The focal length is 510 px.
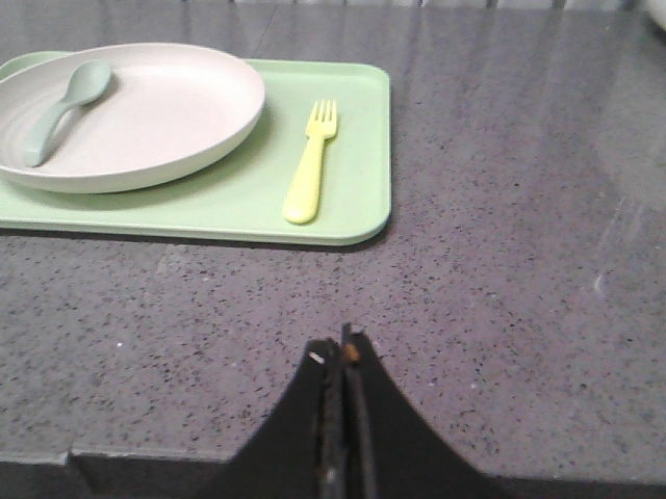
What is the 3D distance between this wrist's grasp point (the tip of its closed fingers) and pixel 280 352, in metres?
0.148

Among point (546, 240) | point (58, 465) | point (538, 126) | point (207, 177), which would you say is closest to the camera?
point (58, 465)

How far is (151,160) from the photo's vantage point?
396 mm

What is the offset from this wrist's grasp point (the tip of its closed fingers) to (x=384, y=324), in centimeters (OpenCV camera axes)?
(2.6, 1.5, 15.7)

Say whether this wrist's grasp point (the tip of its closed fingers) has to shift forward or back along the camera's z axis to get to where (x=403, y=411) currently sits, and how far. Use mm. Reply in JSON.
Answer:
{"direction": "back", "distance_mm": 35}

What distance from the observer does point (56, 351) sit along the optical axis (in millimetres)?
261

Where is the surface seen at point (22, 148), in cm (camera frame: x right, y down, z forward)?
(-24.1, -7.0, 40.6)

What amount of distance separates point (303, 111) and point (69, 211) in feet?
0.692

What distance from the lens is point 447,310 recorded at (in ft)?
0.924

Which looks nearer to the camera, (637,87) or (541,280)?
(541,280)

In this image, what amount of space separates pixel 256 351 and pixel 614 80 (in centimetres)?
45.8

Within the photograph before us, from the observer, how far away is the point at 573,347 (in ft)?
0.862

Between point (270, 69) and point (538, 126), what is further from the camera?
point (270, 69)

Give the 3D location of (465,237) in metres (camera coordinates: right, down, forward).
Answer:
(0.087, 0.000, 0.329)

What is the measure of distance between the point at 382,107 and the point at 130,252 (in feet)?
0.843

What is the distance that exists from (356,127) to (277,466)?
39.1cm

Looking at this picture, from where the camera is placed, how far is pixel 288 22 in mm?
644

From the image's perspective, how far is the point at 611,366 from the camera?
254 millimetres

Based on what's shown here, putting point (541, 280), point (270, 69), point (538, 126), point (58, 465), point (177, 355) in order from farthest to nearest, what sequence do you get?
point (270, 69) → point (538, 126) → point (541, 280) → point (177, 355) → point (58, 465)

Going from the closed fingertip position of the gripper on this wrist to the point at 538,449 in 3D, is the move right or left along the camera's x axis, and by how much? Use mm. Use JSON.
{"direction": "right", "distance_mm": 86}

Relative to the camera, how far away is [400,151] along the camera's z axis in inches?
16.18

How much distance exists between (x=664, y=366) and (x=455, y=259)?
0.117 meters

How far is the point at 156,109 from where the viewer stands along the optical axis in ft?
1.503

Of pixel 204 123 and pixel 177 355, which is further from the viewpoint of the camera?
pixel 204 123

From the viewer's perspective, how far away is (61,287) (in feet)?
0.970

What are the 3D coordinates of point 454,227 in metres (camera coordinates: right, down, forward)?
(0.082, -0.007, 0.337)

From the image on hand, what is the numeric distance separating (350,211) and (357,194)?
2.1 centimetres
